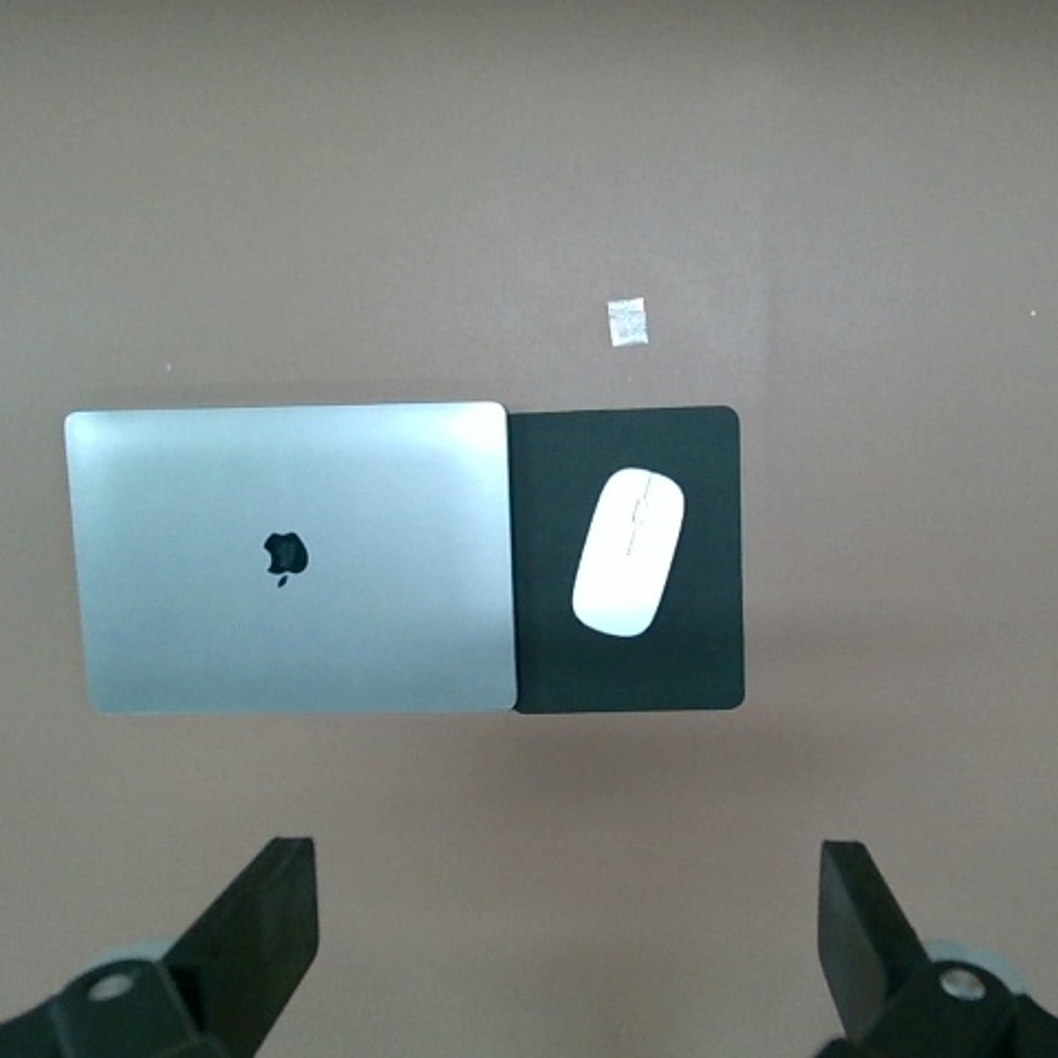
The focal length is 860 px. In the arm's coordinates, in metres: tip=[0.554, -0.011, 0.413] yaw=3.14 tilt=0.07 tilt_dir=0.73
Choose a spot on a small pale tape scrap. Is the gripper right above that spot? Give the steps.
Small pale tape scrap: at (627, 325)
Where the gripper would land: (640, 548)
Gap right in the picture ≈ -0.005 m
Gap up in the picture ≈ 0.148 m
Picture right, in the arm's axes = (cos(yaw), sin(yaw)) = (cos(3.14), sin(3.14)) = (-1.000, 0.002)
Picture up, in the arm's axes = (-sin(yaw), cos(yaw)) = (-0.002, -1.000)
Move = gap right · picture right + gap up · picture up = -0.005 · (-1.000, 0.002) + 0.148 · (-0.002, -1.000) = (0.005, -0.148) m
Target = tip + move = (0.554, -0.011) + (0.005, -0.148) = (0.559, -0.159) m
Length of the move = √(0.005² + (-0.148)²) = 0.148 m
Lined up (within 0.02 m)? 0.148 ≥ 0.02, so no
